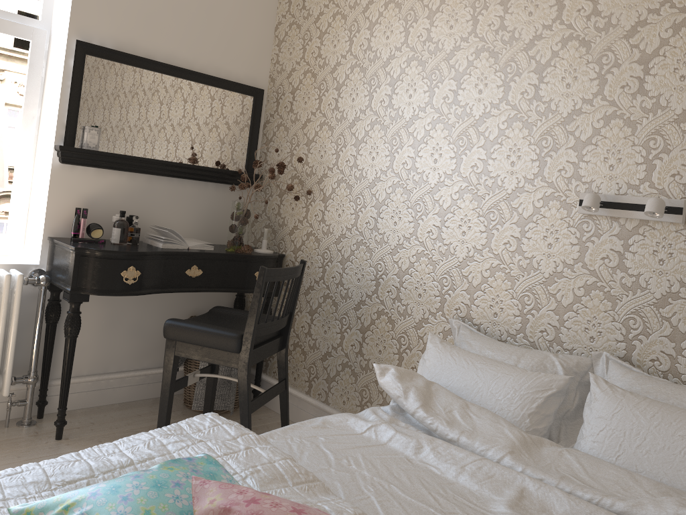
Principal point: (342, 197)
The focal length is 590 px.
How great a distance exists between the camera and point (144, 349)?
3.07 meters

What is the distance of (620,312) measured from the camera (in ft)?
6.28

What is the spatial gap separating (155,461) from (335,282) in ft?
5.45

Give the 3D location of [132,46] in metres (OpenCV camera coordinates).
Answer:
(-1.03, -0.74, 2.91)

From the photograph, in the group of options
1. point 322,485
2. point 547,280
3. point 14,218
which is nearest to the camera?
point 322,485

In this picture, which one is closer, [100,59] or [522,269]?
[522,269]

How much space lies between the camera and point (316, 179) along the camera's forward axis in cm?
307

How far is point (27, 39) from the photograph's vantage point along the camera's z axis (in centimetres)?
281

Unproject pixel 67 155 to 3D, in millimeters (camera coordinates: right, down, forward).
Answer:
(-1253, -191, 2694)

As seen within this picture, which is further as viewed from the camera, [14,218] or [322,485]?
[14,218]

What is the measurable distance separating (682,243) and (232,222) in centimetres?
207

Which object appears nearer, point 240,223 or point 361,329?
point 361,329

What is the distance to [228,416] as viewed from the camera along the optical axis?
2976mm

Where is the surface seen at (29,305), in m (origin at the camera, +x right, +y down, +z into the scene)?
(-1.42, 0.49, 2.67)

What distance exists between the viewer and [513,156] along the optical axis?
88.5 inches

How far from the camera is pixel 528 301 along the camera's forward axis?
215 cm

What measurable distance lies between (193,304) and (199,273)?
493mm

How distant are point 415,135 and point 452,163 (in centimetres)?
25

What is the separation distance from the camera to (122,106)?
9.48 ft

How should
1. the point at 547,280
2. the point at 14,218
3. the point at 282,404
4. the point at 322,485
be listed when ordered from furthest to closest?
the point at 14,218 > the point at 282,404 > the point at 547,280 > the point at 322,485

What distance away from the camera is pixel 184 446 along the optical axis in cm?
134

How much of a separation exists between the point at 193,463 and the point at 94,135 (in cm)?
204

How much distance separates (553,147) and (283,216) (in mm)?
1577
